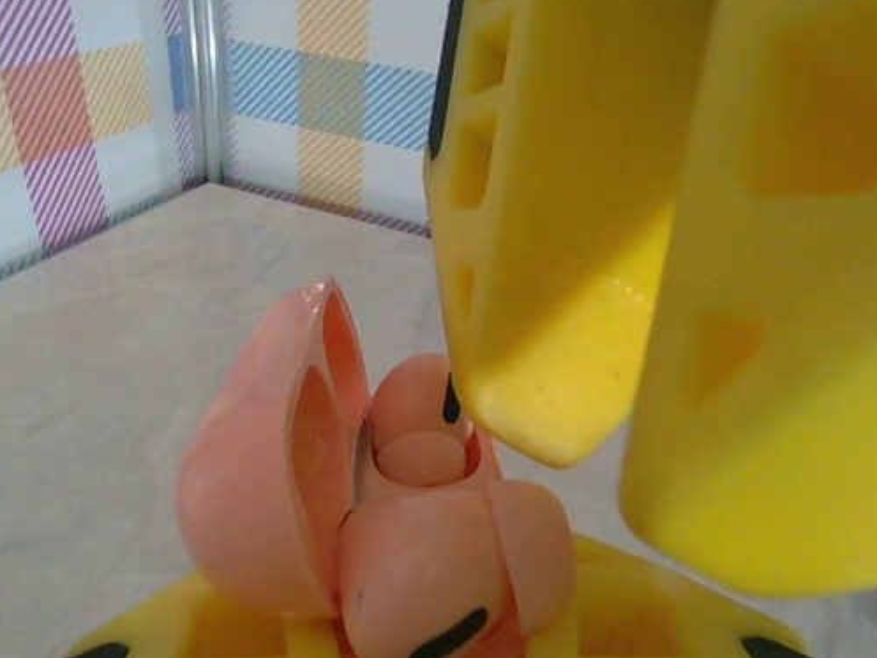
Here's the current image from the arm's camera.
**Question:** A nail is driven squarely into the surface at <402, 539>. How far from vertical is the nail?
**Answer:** 25°.

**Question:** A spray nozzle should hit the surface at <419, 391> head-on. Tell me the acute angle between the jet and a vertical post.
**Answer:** 23°.

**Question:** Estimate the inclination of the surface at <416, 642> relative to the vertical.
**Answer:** 21°.

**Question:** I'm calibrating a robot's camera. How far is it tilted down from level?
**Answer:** 32°.

